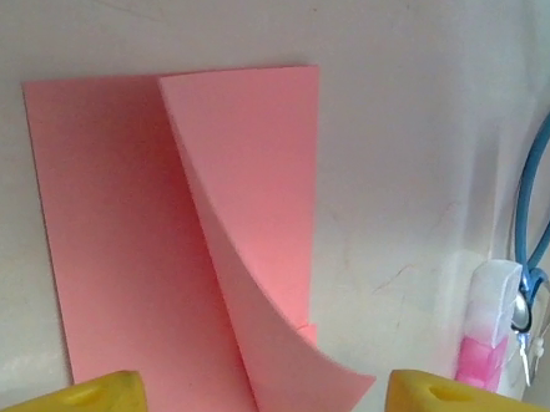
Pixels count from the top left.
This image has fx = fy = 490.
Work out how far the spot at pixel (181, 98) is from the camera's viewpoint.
about 13.2 cm
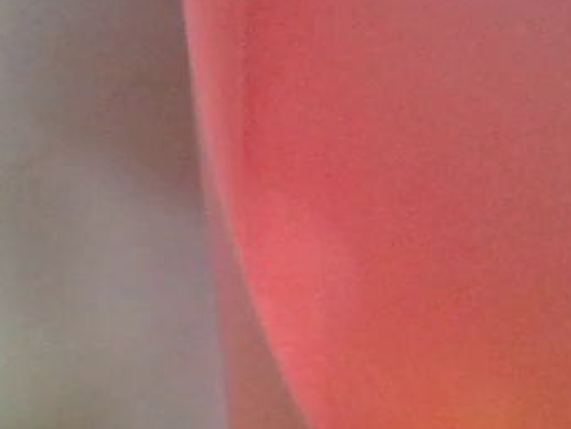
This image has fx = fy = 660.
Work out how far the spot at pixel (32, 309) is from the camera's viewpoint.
about 8.7 cm
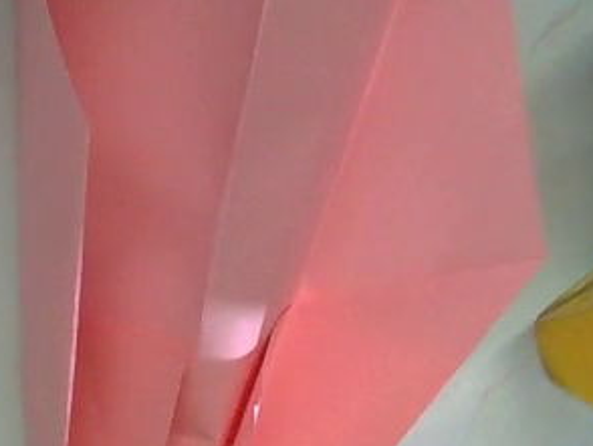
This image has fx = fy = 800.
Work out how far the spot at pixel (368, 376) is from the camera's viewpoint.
about 18.1 cm
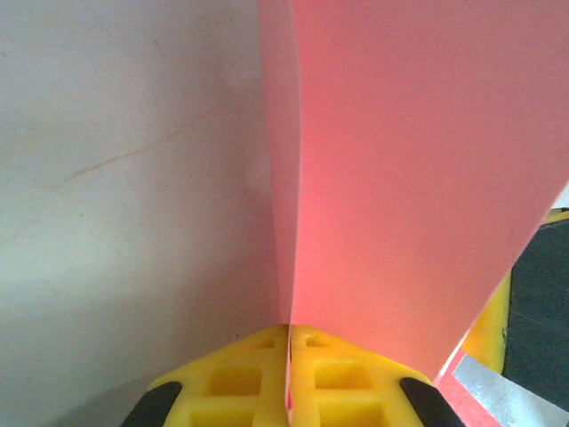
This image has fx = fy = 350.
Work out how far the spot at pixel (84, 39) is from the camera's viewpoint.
about 7.1 cm
